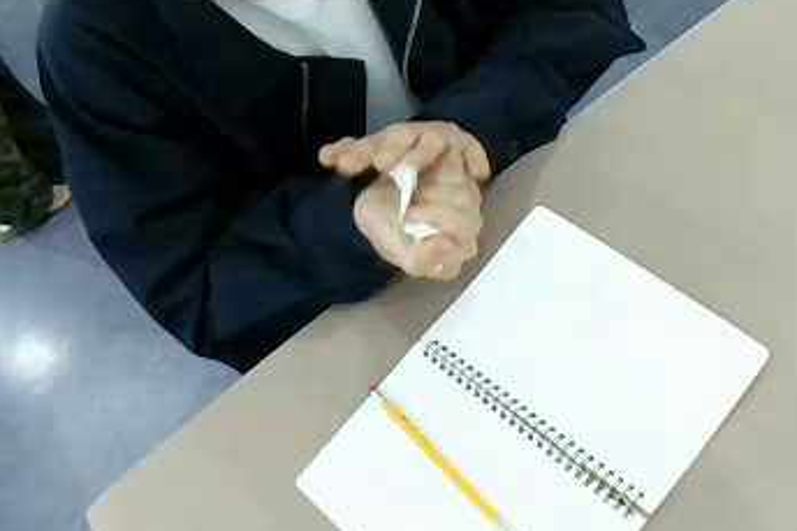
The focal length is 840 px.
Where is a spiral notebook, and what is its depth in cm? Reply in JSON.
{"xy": [575, 379], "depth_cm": 58.1}
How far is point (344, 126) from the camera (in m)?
0.675
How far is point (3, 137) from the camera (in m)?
1.691
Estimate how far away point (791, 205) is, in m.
0.602
